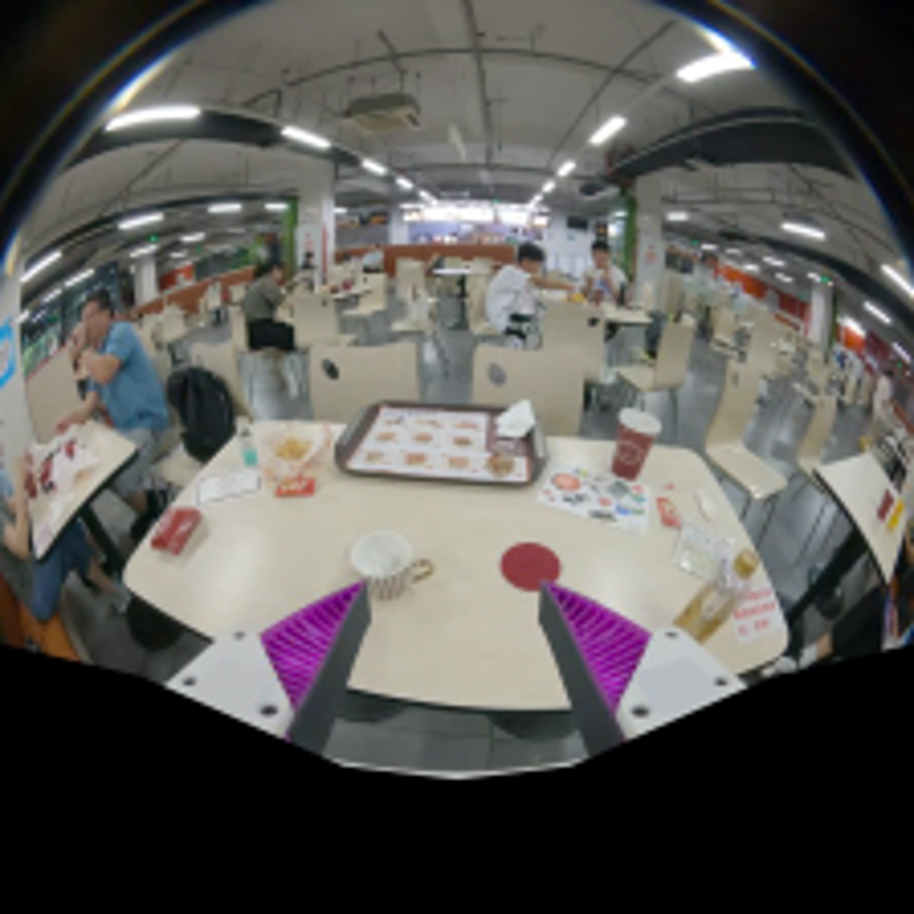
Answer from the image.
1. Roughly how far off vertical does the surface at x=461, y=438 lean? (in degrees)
Approx. 88°.
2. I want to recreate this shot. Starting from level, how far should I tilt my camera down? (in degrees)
Approx. 34°.
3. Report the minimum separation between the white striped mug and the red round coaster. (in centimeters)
Approx. 9.8 cm.
